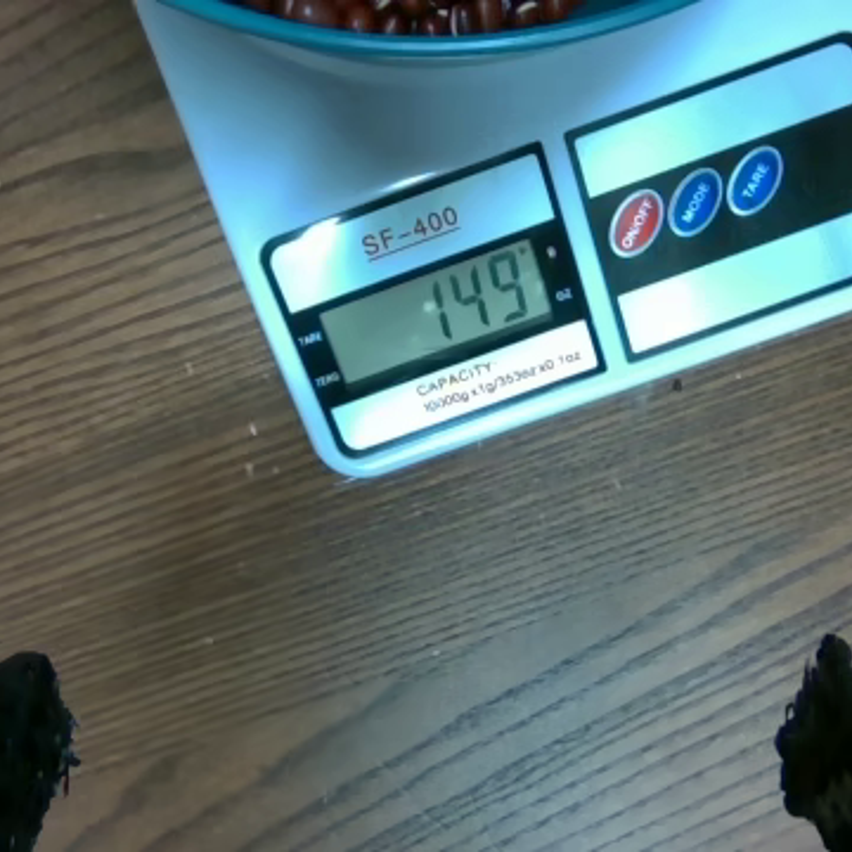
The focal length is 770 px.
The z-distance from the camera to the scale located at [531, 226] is 177 mm.
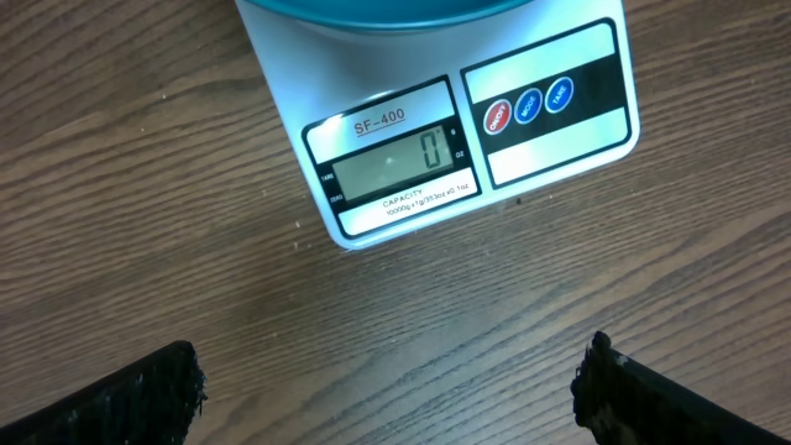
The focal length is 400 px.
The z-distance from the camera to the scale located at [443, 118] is 177 mm.
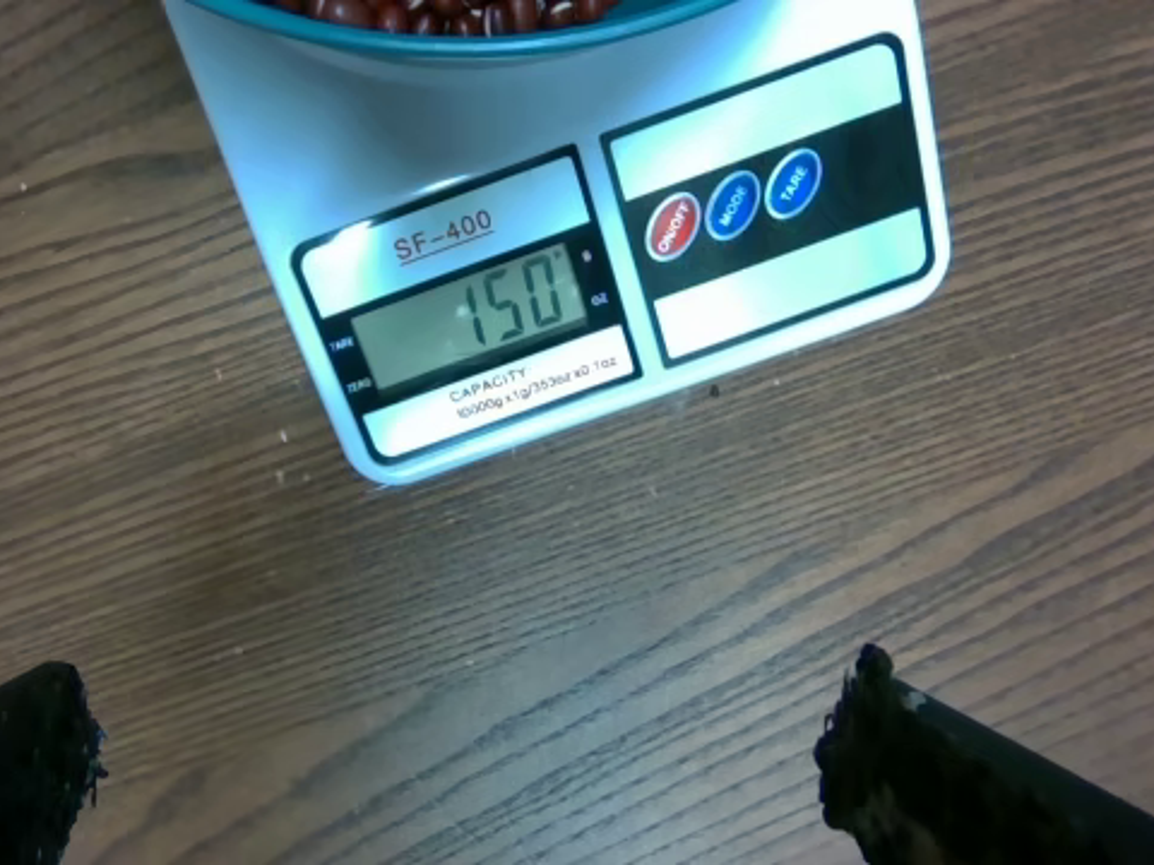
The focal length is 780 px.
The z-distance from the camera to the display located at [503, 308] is 181 mm.
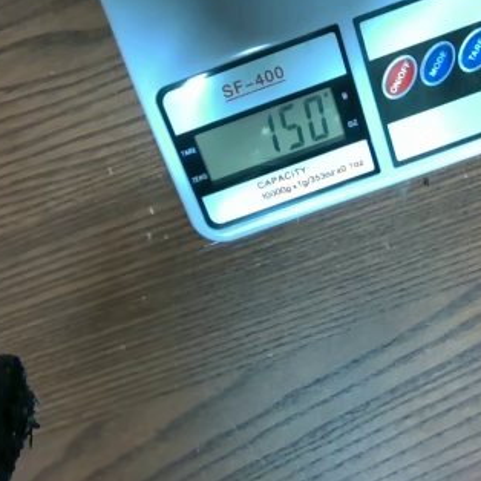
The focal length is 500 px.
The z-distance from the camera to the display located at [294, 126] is 181 mm.
